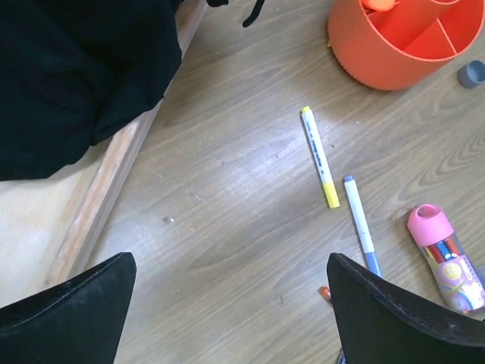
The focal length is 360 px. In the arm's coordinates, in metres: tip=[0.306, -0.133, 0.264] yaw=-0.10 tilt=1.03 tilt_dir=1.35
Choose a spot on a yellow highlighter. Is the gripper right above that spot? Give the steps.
Yellow highlighter: pixel (318, 150)
Going straight down, the gripper lands at: (196, 265)
Gap right in the picture ≈ 0.136 m
Gap up in the picture ≈ 0.132 m
Picture right, in the arm's axes = (cos(yaw), sin(yaw)) = (cos(-0.10), sin(-0.10)) = (0.995, -0.100)
Picture up, in the arm's axes = (-sin(yaw), cos(yaw)) = (0.100, 0.995)
Move = gap right × picture right + gap up × picture up = 0.136 × (0.995, -0.100) + 0.132 × (0.100, 0.995) = (0.149, 0.118) m
Goal = tip + move = (0.306, -0.133) + (0.149, 0.118) = (0.455, -0.015) m
Length of the move = √(0.149² + 0.118²) = 0.190 m
Lined up (within 0.02 m)? 0.190 ≥ 0.02, so no
